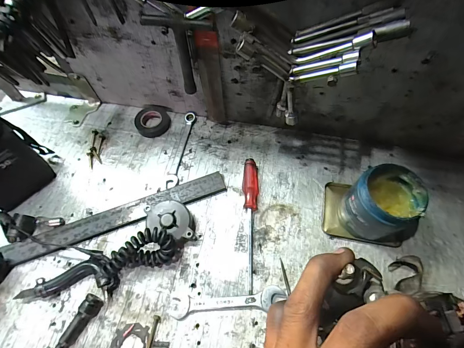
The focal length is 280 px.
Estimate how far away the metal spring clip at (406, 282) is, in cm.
41.8
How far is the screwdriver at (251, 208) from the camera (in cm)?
47.1
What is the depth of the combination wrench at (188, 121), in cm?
54.9
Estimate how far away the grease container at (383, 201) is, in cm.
42.7
